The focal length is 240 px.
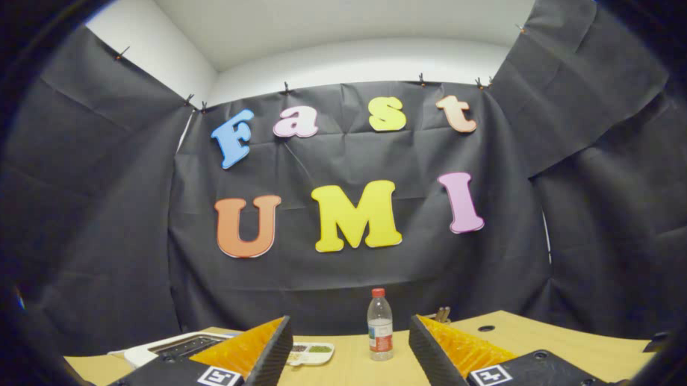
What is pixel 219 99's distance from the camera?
5.079 ft

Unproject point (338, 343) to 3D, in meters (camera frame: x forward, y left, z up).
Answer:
(0.657, 0.025, -0.574)

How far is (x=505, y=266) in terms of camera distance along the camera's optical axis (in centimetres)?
84.4

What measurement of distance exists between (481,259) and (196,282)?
1.266 meters

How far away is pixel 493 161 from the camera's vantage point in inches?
40.08

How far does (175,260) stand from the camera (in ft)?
2.757

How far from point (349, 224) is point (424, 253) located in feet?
1.125

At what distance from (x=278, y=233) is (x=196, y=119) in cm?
94.7

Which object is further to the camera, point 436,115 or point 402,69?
point 402,69

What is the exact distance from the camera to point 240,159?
1.127 m

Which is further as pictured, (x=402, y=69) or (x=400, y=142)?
(x=402, y=69)

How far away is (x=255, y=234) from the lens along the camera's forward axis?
98.1 cm

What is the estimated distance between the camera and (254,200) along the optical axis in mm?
1050

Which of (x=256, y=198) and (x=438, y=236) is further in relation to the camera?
(x=256, y=198)

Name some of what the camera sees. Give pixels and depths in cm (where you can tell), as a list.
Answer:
- clear water bottle (379,324)
- small white tray (313,352): 52.8 cm
- white toaster (175,347)

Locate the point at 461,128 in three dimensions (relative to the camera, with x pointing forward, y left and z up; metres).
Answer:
(1.101, -0.600, 0.401)

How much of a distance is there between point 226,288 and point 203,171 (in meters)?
0.665

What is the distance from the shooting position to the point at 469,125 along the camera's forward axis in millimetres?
1100
